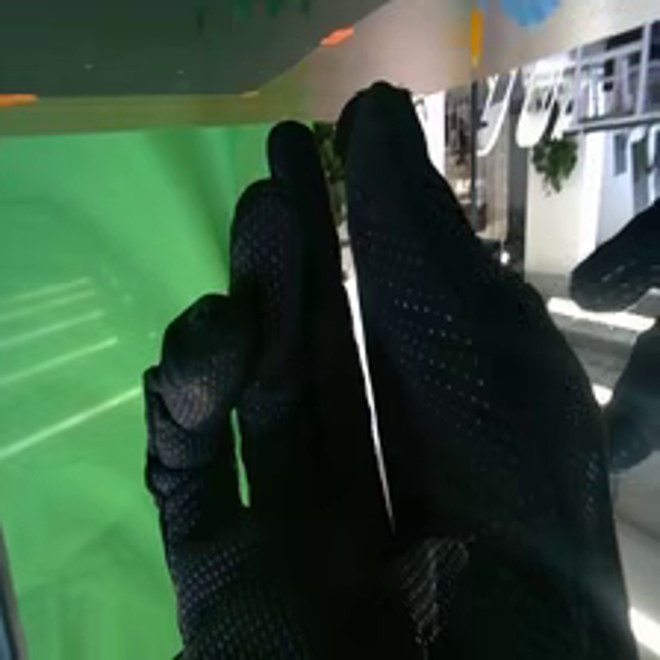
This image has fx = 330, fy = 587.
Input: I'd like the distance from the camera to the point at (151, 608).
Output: Roughly 119.0 cm.
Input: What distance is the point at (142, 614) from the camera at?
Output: Roughly 117.3 cm.
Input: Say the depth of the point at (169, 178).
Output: Roughly 111.0 cm.
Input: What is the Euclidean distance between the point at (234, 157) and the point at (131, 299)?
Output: Roughly 45.4 cm.
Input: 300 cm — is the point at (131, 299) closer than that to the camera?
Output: Yep.
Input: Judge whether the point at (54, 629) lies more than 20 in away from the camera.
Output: Yep.
